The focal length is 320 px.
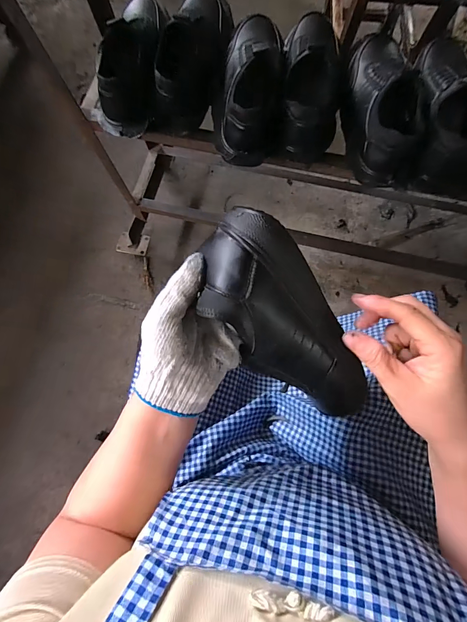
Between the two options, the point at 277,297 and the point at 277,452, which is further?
the point at 277,452

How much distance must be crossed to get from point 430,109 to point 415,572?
0.582 meters

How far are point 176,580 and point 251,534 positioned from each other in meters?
0.060

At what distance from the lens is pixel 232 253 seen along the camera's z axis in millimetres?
249

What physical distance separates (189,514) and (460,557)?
250mm

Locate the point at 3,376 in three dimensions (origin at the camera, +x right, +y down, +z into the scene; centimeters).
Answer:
(-81.0, 22.8, 113.3)

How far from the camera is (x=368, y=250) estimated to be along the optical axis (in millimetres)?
883

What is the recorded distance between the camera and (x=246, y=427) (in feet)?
1.648

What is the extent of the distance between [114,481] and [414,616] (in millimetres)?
249

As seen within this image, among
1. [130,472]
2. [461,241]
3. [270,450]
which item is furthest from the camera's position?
[461,241]

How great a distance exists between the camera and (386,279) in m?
1.026

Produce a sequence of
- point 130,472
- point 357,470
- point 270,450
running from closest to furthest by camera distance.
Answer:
1. point 130,472
2. point 357,470
3. point 270,450

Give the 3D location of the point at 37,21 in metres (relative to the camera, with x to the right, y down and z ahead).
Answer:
(-0.860, -1.274, 1.374)

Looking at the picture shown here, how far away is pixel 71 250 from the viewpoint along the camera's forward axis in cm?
108.0

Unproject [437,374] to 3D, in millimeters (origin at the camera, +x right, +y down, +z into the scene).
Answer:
(152, 47, 240)

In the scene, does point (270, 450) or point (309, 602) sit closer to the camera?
point (309, 602)

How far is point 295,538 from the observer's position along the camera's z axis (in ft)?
0.789

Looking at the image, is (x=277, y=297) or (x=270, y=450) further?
(x=270, y=450)

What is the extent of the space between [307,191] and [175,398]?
3.419ft

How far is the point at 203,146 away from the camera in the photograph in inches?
23.79

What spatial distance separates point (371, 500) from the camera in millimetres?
301

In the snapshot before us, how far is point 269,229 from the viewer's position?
24.3cm

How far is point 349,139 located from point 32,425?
1427 mm
